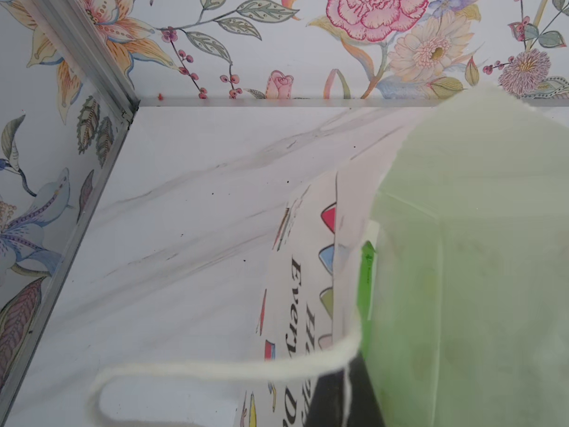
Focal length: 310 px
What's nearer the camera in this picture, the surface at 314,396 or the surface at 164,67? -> The surface at 314,396
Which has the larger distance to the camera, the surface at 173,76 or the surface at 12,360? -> The surface at 173,76
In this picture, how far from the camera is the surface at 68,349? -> 41.5 cm
